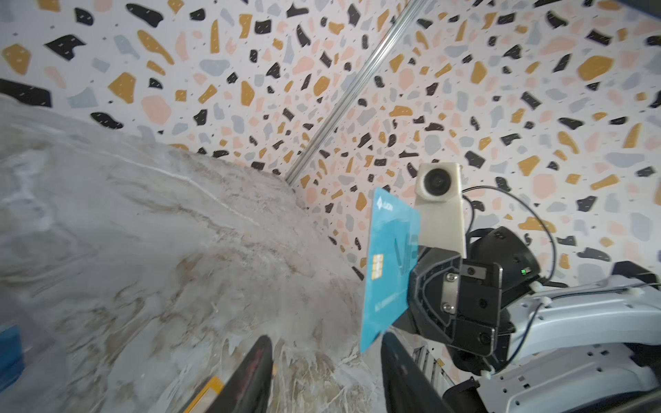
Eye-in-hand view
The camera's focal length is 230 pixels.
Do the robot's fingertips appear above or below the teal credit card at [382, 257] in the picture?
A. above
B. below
B

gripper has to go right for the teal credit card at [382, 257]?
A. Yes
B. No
A

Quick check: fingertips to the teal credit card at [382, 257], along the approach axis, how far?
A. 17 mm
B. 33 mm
A

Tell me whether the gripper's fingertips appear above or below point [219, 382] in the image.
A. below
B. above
B

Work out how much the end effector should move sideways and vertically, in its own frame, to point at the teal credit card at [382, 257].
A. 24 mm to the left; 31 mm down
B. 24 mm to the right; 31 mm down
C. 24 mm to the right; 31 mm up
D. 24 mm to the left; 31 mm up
C

